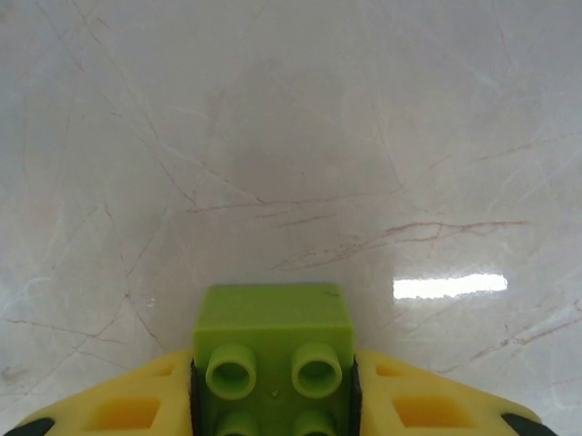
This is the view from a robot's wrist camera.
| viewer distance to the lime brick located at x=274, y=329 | 3 in |
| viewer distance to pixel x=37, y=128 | 3 in |
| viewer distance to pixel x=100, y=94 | 3 in |
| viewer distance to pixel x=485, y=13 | 3 in |
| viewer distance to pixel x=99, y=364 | 4 in |
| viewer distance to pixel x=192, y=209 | 4 in |
